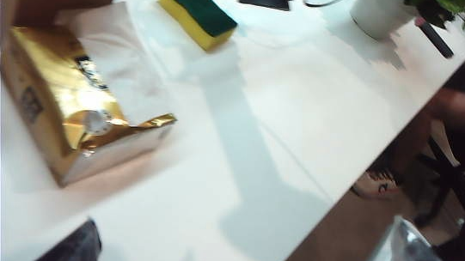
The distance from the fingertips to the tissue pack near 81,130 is 26.9 cm.
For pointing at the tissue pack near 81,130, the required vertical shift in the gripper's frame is down.
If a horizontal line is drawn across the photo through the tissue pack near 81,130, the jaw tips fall below it.
